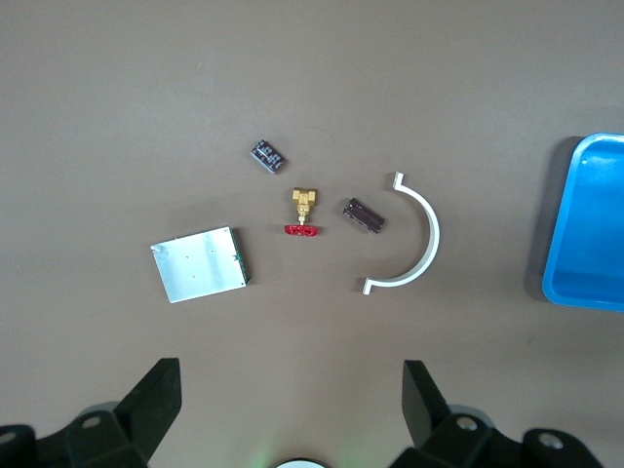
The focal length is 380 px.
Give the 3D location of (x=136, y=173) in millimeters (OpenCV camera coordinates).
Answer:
(-287, -105, 605)

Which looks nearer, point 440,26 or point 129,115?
point 440,26

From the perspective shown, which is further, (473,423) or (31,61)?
(31,61)

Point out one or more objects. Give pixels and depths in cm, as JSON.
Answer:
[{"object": "capacitor", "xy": [364, 215], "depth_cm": 58.1}]

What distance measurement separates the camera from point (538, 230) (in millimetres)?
599

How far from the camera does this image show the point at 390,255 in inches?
24.26

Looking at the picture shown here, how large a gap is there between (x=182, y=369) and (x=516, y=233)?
2.006 ft

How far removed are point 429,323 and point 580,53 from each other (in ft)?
1.53

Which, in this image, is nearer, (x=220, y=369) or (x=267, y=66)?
(x=267, y=66)

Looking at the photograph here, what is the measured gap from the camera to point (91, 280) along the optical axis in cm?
64.4

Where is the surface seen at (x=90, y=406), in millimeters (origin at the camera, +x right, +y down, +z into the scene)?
(-415, 310, 692)

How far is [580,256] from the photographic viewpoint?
602 mm

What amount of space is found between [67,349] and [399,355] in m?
0.59

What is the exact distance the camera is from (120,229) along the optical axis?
2.049 feet

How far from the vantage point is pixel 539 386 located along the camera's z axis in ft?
2.14

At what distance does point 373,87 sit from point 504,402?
0.58m

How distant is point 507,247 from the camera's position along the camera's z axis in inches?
23.87

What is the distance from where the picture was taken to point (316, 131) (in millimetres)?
582
